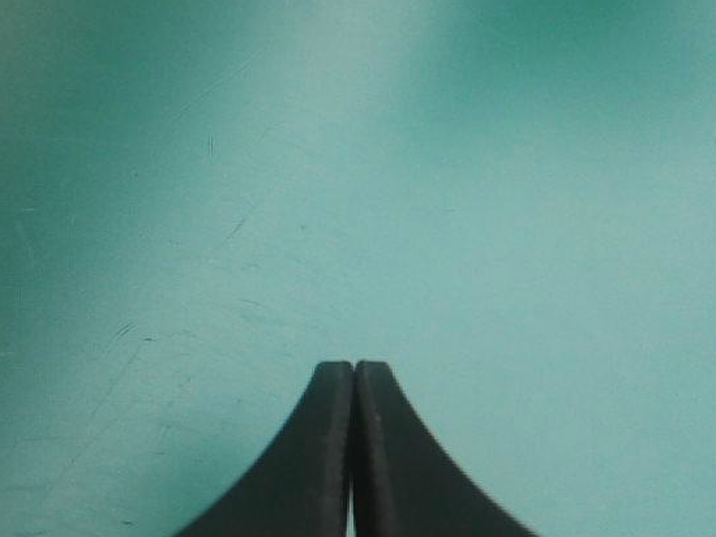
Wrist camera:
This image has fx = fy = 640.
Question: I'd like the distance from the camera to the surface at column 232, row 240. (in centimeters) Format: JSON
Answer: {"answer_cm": 37}

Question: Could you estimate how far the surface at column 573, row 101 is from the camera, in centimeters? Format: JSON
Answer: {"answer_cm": 46}

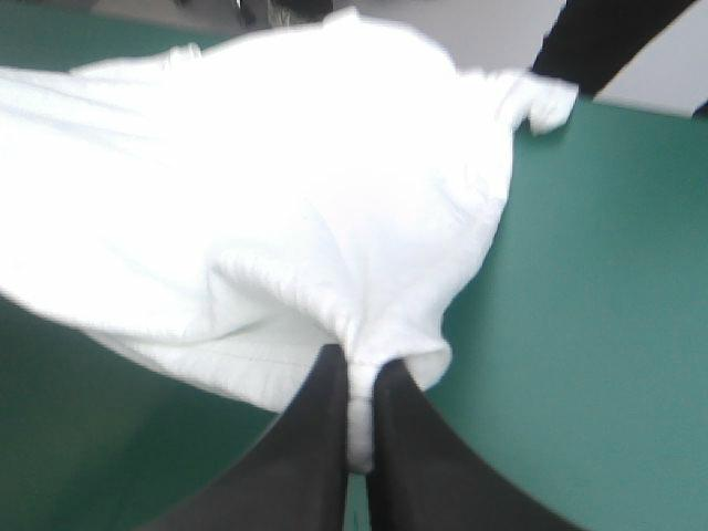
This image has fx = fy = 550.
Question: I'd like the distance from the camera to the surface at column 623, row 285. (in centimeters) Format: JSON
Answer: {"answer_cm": 37}

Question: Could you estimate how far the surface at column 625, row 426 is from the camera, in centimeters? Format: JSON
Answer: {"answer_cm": 33}

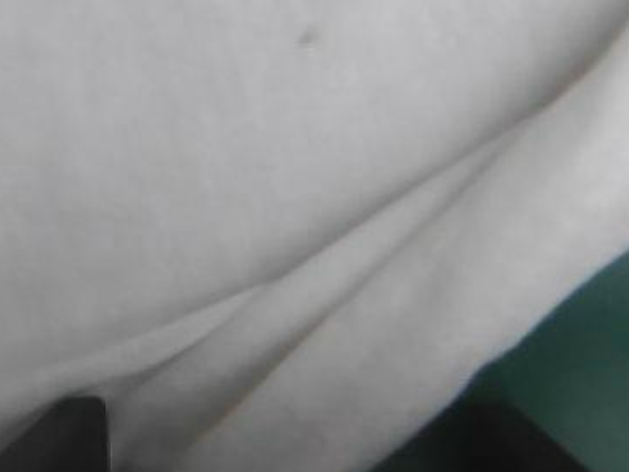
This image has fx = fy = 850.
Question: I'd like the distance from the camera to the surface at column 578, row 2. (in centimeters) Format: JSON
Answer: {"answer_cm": 10}

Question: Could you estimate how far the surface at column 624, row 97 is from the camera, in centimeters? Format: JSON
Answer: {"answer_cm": 10}

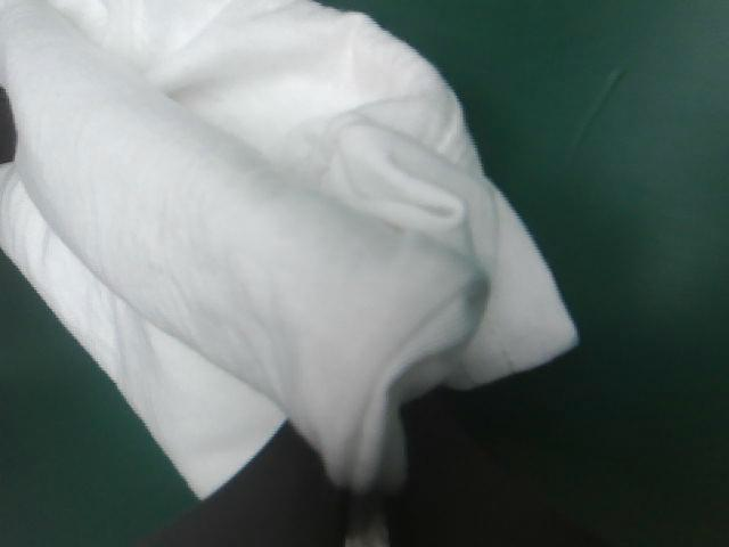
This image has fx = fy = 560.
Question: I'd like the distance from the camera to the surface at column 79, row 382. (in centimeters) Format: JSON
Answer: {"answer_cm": 23}

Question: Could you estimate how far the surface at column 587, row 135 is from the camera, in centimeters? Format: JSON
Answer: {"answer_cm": 10}

